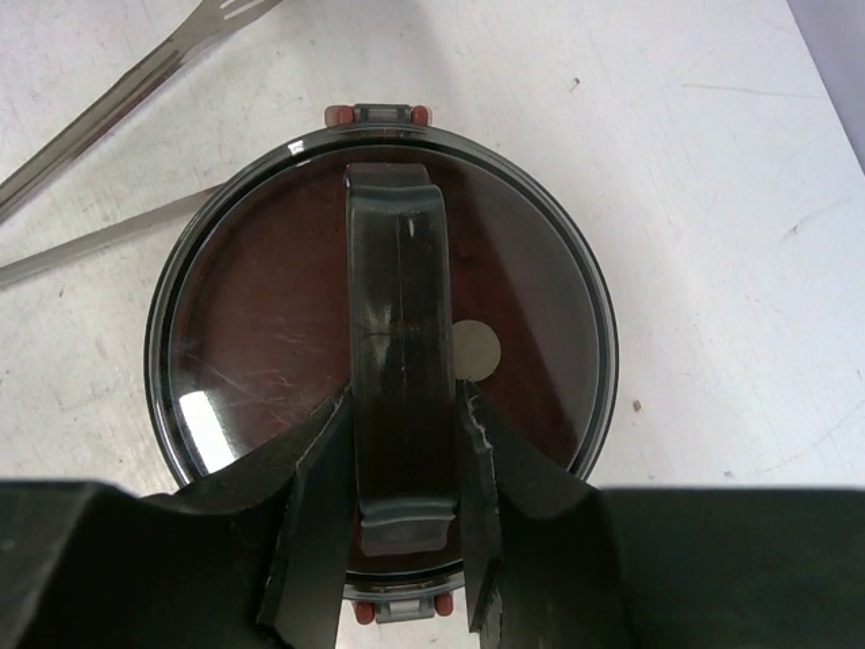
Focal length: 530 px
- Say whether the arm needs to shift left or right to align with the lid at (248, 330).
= left
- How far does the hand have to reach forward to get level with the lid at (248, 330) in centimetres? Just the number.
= 1.5
